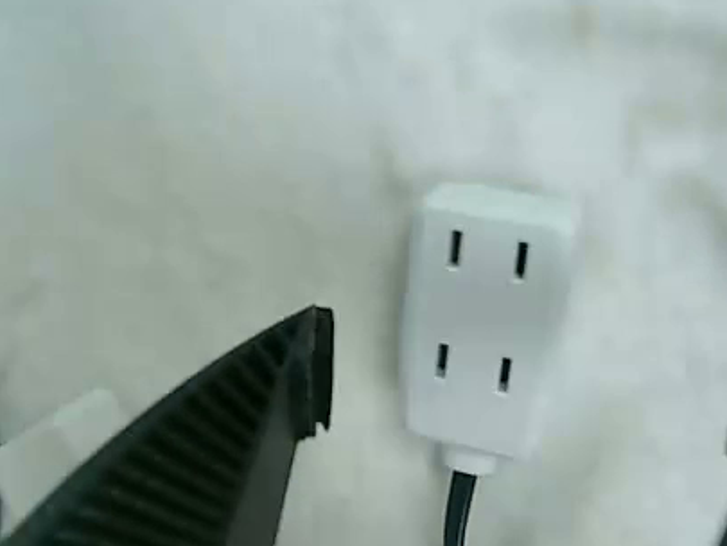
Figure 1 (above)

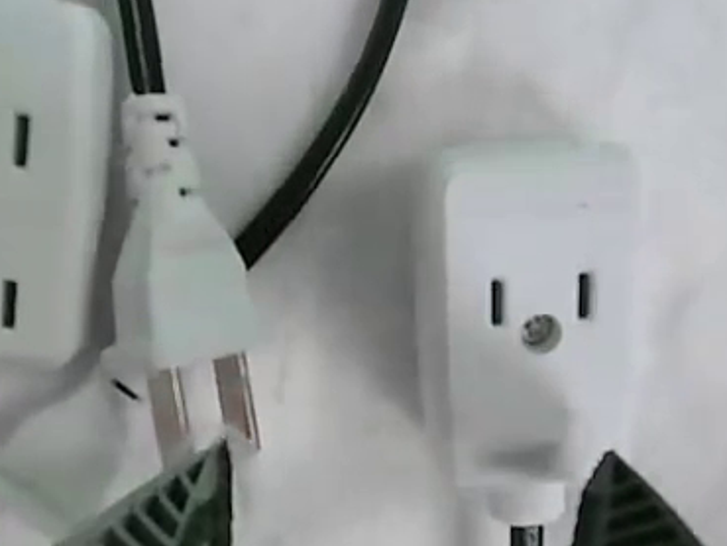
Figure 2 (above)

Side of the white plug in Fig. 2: right.
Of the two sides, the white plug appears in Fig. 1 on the right.
